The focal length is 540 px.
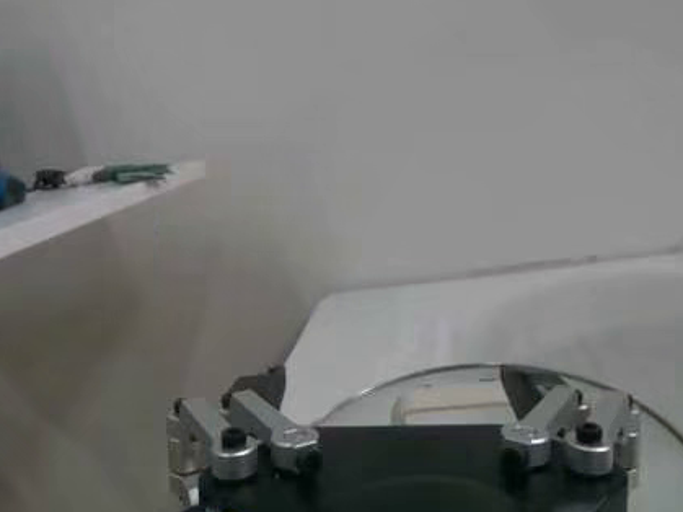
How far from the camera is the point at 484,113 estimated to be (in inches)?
24.89

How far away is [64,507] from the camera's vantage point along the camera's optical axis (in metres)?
0.983

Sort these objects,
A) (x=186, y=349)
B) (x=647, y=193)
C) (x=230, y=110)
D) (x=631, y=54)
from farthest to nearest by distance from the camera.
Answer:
(x=186, y=349) > (x=230, y=110) > (x=647, y=193) > (x=631, y=54)

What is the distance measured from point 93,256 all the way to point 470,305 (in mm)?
552

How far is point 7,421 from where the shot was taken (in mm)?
944

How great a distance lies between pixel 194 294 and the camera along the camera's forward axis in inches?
31.12

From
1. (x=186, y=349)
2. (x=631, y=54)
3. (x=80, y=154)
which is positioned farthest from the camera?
(x=186, y=349)

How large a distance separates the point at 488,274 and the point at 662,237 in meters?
0.215

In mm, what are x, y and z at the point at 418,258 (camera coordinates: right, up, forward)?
(102, -3, 705)

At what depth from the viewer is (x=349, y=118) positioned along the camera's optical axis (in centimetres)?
66.7

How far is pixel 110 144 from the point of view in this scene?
745 mm

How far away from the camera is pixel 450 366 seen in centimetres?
47.9

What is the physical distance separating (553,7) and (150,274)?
0.636 metres

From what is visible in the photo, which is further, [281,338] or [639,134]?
[281,338]

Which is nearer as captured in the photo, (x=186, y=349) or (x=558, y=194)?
(x=558, y=194)

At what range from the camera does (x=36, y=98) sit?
0.745m

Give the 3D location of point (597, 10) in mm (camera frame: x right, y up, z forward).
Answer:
(284, 272, 574)

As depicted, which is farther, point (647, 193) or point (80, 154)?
point (80, 154)

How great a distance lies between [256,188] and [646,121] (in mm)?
485

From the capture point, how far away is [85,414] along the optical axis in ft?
2.966

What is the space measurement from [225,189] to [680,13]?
57.9 cm

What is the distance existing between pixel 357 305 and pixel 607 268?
304 mm

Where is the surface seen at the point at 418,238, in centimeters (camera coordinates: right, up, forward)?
(10.1, 2.2, 69.7)
